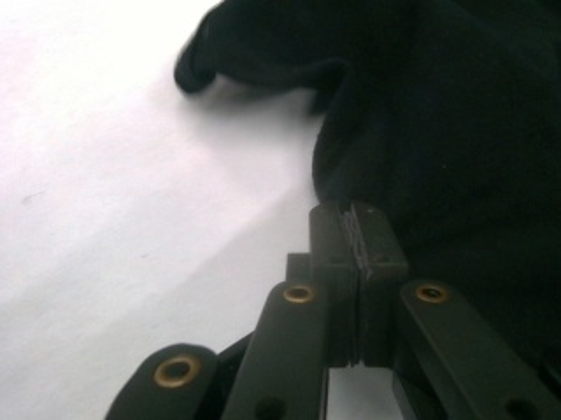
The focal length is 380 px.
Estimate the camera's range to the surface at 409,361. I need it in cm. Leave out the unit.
7.2
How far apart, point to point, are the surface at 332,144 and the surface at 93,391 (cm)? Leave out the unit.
12.2
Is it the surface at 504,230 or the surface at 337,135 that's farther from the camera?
surface at 337,135
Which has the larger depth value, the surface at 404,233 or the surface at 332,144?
surface at 332,144
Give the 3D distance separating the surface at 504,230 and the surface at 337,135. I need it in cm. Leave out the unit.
7.4
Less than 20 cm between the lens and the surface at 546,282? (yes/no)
Yes.
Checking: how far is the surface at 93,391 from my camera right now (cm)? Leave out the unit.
12.7
